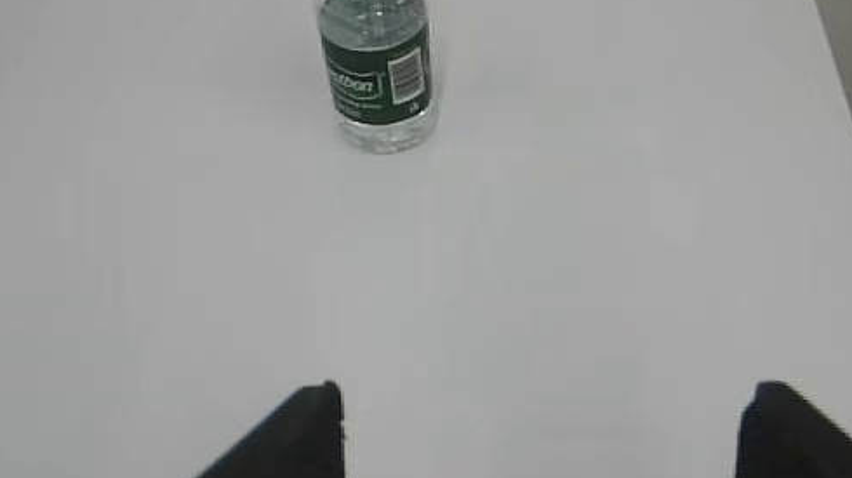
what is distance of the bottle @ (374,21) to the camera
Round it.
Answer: about 44 cm
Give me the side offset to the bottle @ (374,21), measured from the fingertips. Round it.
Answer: 8 cm to the left
